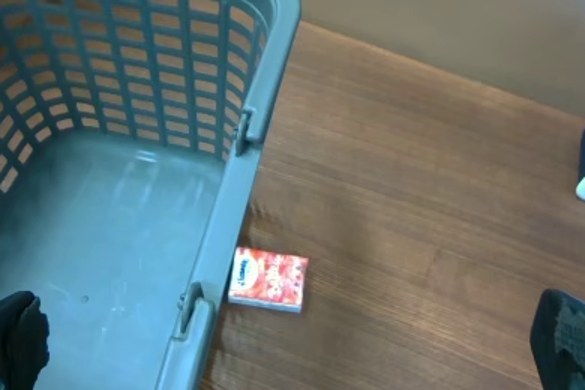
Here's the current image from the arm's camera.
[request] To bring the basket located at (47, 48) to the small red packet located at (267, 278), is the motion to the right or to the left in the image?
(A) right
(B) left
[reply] A
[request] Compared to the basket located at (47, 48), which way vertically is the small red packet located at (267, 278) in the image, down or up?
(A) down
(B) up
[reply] A
